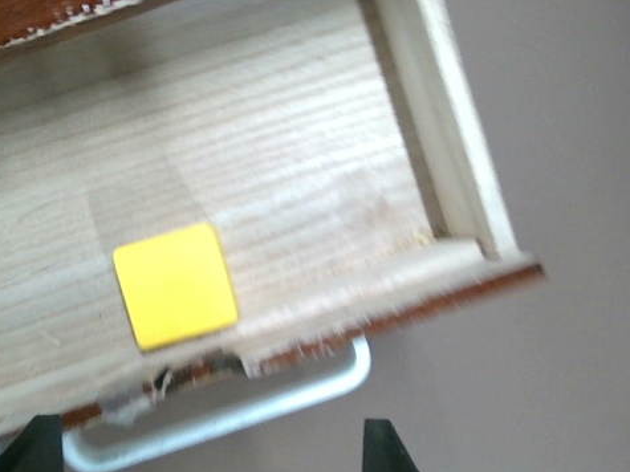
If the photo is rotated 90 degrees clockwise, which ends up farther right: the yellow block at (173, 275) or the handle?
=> the yellow block
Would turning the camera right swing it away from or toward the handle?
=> away from
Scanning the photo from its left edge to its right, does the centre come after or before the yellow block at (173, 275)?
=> after
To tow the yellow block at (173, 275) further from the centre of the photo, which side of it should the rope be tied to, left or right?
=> left
